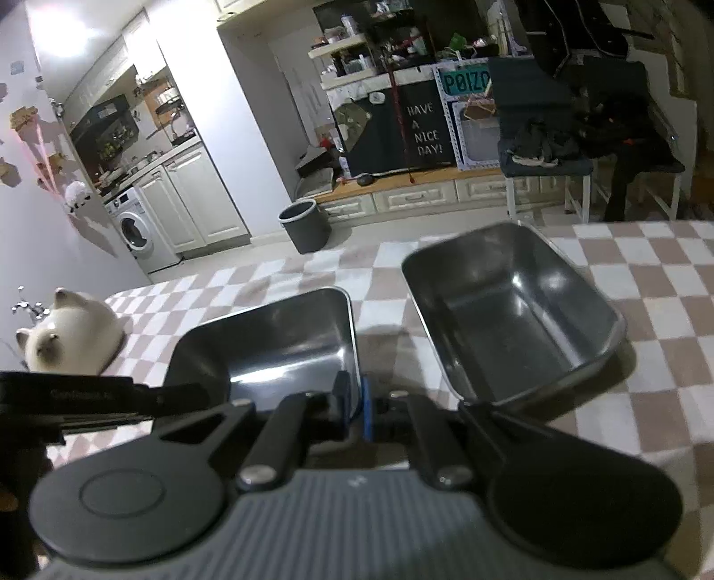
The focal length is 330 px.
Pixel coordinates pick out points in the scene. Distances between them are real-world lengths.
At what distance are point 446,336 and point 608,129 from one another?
4.730 ft

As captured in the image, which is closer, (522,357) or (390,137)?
(522,357)

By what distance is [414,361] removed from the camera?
220 millimetres

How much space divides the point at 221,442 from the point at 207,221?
247.5 cm

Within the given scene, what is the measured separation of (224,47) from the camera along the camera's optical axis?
4.252 feet

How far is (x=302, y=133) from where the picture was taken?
79.71 inches

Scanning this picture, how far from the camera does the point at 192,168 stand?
6.214 feet

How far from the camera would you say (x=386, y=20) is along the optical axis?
121.9 centimetres

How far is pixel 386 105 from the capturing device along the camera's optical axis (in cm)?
149.3

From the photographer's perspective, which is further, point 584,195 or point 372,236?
point 372,236

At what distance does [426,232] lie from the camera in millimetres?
1687

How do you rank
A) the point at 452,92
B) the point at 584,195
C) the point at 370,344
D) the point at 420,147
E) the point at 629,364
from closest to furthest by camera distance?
the point at 629,364 < the point at 370,344 < the point at 584,195 < the point at 452,92 < the point at 420,147

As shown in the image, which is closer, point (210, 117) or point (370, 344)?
point (370, 344)

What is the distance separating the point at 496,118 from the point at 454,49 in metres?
0.445

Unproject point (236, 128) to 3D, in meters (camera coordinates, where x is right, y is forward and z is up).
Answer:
(-0.731, 1.646, 1.024)

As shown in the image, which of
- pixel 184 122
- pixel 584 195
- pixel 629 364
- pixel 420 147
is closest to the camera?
pixel 629 364

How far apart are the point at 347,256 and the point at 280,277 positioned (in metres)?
0.078

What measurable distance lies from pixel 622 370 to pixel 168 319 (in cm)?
46.8

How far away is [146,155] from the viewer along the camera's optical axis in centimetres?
229.9

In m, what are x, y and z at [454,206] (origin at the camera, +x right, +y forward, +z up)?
(0.522, 1.731, 0.534)

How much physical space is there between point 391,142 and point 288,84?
88.7 cm

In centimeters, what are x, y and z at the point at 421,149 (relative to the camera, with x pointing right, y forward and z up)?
(33.0, 161.2, 82.1)

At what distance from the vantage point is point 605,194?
3.463ft
